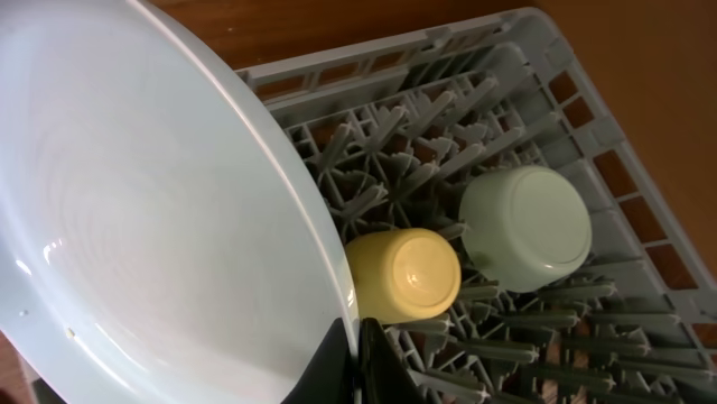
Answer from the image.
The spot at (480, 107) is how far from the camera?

41.7 centimeters

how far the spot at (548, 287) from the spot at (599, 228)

9.6 centimeters

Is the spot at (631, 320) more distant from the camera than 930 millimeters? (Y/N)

N

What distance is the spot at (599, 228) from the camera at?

39.1 centimeters

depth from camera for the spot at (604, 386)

28.5 centimeters

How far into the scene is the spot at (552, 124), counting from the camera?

39.7 centimeters

